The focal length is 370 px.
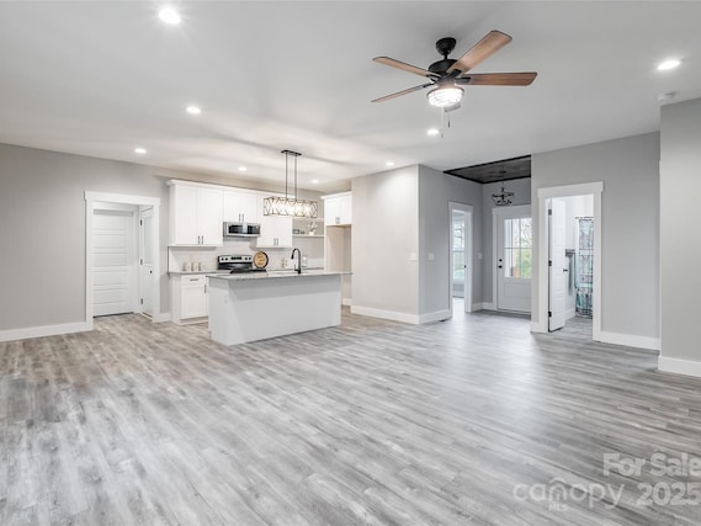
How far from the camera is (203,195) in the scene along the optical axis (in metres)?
6.99

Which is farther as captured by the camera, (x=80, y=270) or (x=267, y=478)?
(x=80, y=270)

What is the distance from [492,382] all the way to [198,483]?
2.76 metres

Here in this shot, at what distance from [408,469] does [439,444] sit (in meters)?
0.39

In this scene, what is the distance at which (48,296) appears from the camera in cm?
552

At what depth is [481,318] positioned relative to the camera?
7356mm

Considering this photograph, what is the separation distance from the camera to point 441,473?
2141 mm

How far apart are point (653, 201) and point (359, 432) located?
16.3 ft

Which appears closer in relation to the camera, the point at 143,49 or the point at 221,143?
the point at 143,49

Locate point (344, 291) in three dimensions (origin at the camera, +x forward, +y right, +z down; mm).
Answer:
(9149, -165, 701)

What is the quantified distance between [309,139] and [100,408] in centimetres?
387

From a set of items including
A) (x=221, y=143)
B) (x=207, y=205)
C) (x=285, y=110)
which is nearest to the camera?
(x=285, y=110)

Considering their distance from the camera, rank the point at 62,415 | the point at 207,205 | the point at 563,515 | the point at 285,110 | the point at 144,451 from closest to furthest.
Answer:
the point at 563,515
the point at 144,451
the point at 62,415
the point at 285,110
the point at 207,205

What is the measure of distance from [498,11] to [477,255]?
6.47m

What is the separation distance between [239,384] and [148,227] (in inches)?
191

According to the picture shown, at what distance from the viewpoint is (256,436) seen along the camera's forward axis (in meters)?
2.54

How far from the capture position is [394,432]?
2.62 metres

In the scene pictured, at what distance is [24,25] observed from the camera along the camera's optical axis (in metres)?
2.50

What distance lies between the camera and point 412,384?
356cm

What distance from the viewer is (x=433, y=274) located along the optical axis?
700 cm

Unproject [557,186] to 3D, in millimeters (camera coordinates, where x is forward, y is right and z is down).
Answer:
(5786, 3146, -1164)

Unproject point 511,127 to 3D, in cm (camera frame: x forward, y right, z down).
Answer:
(471, 200, -169)

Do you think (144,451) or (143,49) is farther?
(143,49)
